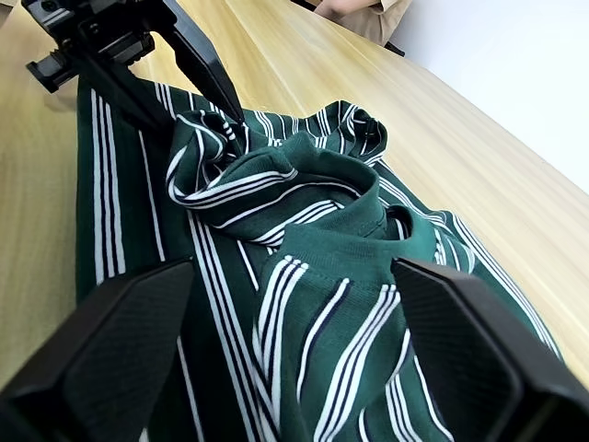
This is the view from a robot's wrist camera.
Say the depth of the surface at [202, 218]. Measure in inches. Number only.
6.0

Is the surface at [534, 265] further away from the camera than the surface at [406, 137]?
No

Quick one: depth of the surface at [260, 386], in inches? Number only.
4.4

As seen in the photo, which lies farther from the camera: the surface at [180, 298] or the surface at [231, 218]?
surface at [231, 218]

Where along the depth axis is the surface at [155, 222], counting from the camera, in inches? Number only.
5.7

